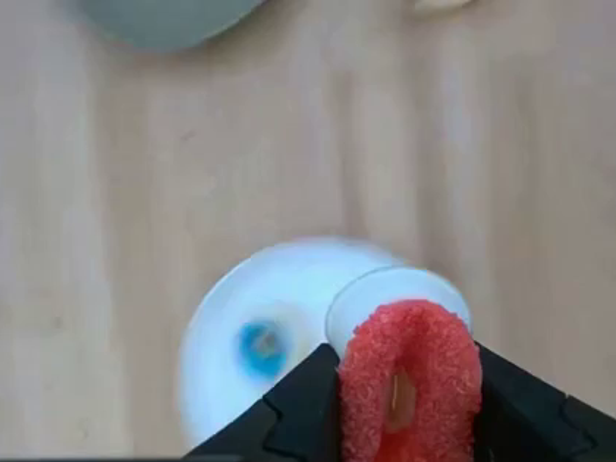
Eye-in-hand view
Prompt: How wide is the tiny blue donut from the gripper's point of view in mm? Roughly is fine. Digits only.
Response: 33

Prompt: what is distance of the tiny blue donut to the camera
I need it in mm. Roughly is fine. Digits only.
Response: 317

